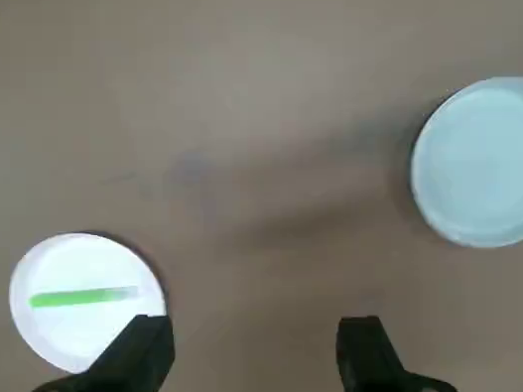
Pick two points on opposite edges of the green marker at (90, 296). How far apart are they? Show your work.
True size ≈ 13.2 cm
Edges: (29, 301), (136, 293)
Size in pixels = √((136 − 29)² + (301 − 293)²) = 107 px
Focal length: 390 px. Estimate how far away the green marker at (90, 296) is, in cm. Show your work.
Depth = focal length × true size / size in pixels = 390 × 13.2 / 107 = 48.1 cm
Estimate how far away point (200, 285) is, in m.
0.465
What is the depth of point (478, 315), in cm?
47.0
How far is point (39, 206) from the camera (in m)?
0.446
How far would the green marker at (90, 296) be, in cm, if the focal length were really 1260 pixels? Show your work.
Depth = focal length × true size / size in pixels = 1260 × 13.2 / 107 = 155.4 cm
